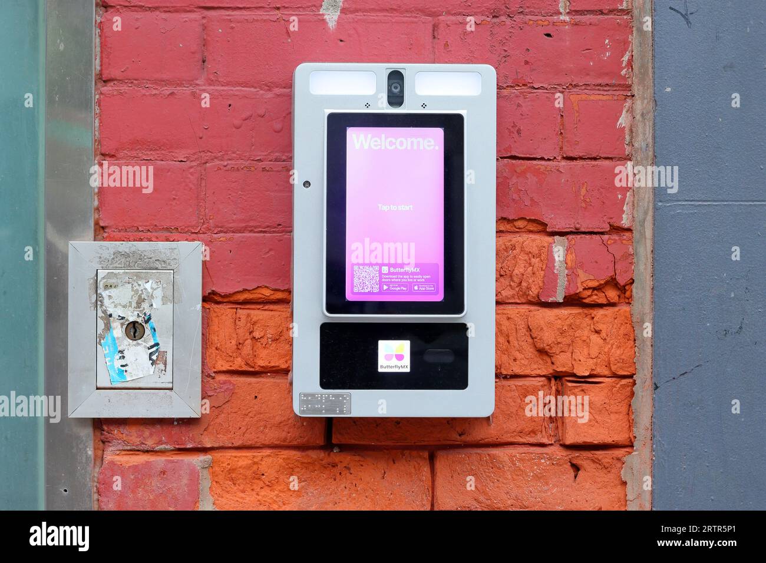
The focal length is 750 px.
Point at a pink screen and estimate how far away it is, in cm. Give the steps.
Pixel: (395, 214)
Edge pixels: (395, 300), (396, 127)
Size in the image = √((396 - 395)² + (300 - 127)²) = 173 px
Physical size ≈ 14.9 cm
Distance = focal length × physical size / size in the image = 750 × 14.9 / 173 = 64.6 cm
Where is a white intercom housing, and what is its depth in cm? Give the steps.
Pixel: (393, 241)
Edge pixels: (393, 415), (396, 66)
Size in the image = √((396 - 393)² + (415 - 66)²) = 349 px
Physical size ≈ 30.4 cm
Distance = focal length × physical size / size in the image = 750 × 30.4 / 349 = 65.3 cm
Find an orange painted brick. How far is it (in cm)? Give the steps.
Pixel: (320, 480)
Edge pixels: (211, 480), (431, 480)
Size in the image = 431 - 211 = 220 px
Physical size ≈ 20.7 cm
Distance = focal length × physical size / size in the image = 750 × 20.7 / 220 = 70.6 cm
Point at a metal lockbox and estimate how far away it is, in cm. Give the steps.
Pixel: (134, 329)
Edge pixels: (134, 417), (135, 244)
Size in the image = √((135 - 134)² + (417 - 244)²) = 173 px
Physical size ≈ 16.1 cm
Distance = focal length × physical size / size in the image = 750 × 16.1 / 173 = 69.8 cm
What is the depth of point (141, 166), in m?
0.703
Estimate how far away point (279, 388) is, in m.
0.707
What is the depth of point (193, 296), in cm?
69.9
